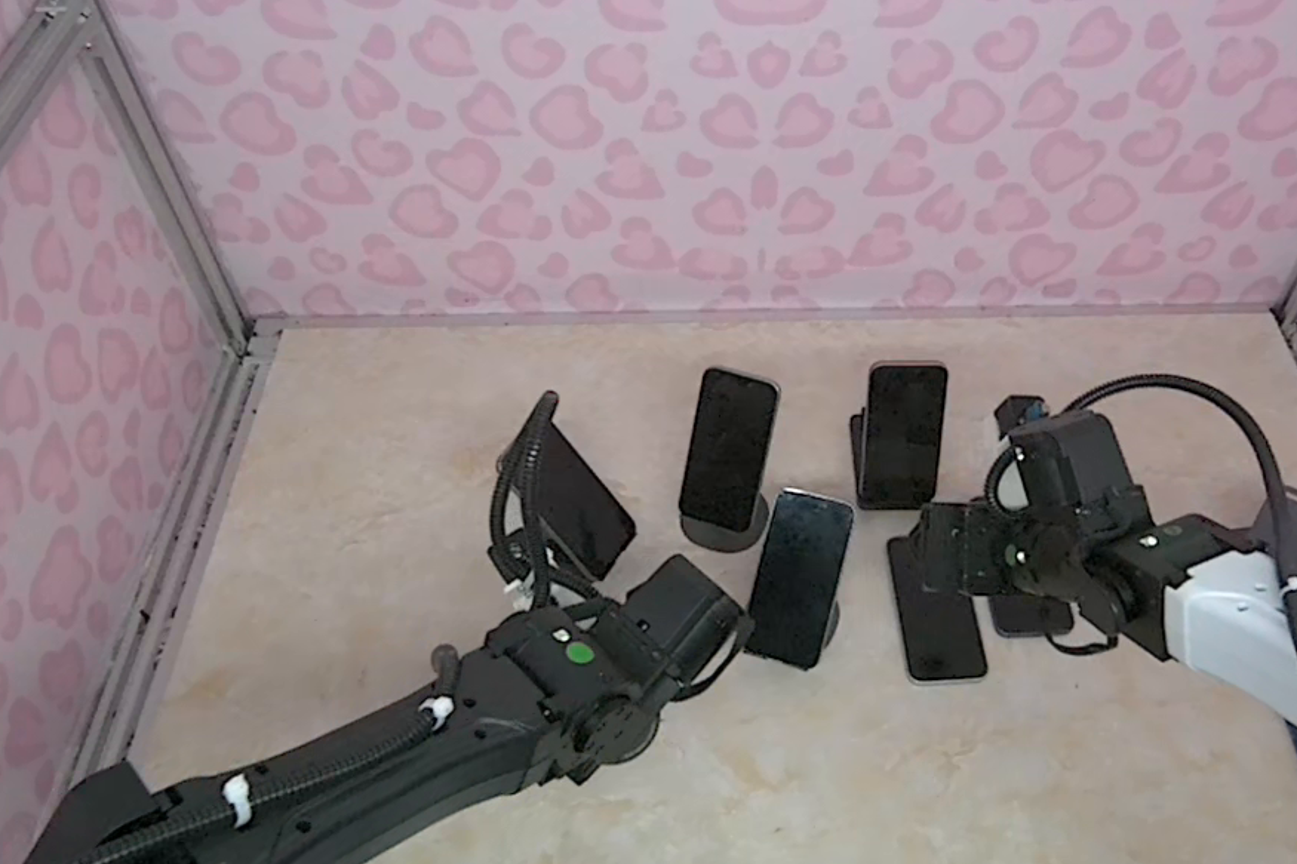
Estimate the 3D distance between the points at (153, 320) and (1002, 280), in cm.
89.5
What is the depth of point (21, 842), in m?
0.90
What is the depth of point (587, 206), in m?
1.15
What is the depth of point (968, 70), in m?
1.04
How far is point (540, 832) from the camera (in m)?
0.88
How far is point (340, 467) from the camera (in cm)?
111.1
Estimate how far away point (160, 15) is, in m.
0.98
